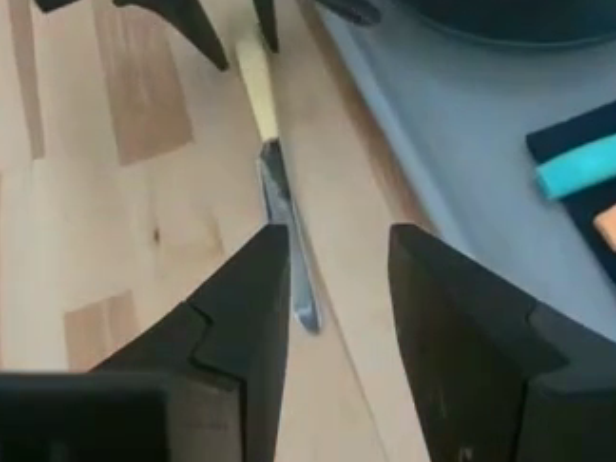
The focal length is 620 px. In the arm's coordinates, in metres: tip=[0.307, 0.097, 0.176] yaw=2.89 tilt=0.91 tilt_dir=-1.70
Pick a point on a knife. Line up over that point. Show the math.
Knife: at (269, 156)
Going straight down, the gripper lands at: (369, 403)
Offset right in the image ≈ -0.045 m
Offset up in the image ≈ 0.127 m
Image right, in the arm's axes = (cos(yaw), sin(yaw)) = (cos(2.89), sin(2.89)) = (-0.969, 0.249)
Image up, in the arm's axes = (-sin(yaw), cos(yaw)) = (-0.249, -0.969)
Move = offset right × image right + offset up × image up = -0.045 × (-0.969, 0.249) + 0.127 × (-0.249, -0.969) = (0.012, -0.134) m
New position = tip + move = (0.307, 0.097) + (0.012, -0.134) = (0.319, -0.037) m
Length of the move = √(0.012² + (-0.134)²) = 0.135 m
Lined up to begin with (within 0.02 m)? 0.135 ≥ 0.02, so no
